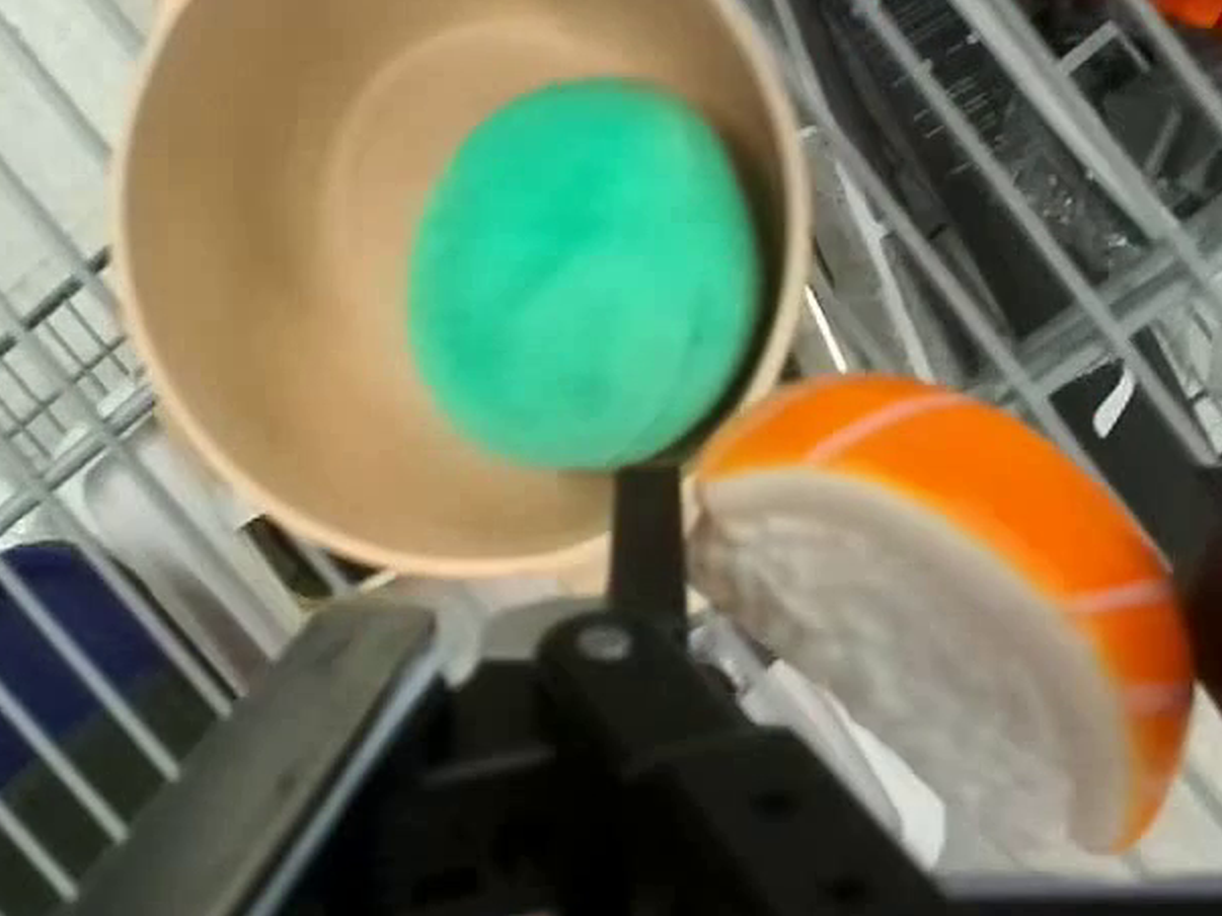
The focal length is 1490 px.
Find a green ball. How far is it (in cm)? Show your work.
Location: (582, 266)
Endpoints: (583, 82), (583, 467)
Span in the image = 467 - 82 = 385 px
Real span ≈ 6.9 cm
Depth = focal length · real span / span in the image = 1490 · 6.9 / 385 = 26.7 cm
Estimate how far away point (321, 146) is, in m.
0.28
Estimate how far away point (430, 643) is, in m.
0.12
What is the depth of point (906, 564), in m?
0.16
